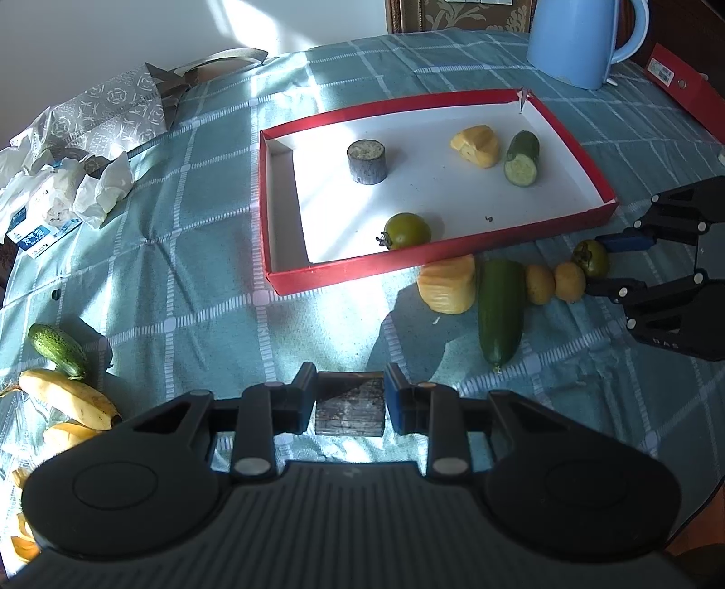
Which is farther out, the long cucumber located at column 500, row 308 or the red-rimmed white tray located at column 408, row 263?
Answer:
the red-rimmed white tray
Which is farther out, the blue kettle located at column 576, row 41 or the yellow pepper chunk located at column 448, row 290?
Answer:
the blue kettle
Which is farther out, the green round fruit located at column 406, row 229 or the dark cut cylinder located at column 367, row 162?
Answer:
the dark cut cylinder
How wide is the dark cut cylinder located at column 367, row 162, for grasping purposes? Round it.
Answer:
approximately 3 centimeters
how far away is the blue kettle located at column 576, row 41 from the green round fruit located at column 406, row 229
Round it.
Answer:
approximately 47 centimeters
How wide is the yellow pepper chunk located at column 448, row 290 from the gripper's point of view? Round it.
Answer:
approximately 4 centimeters
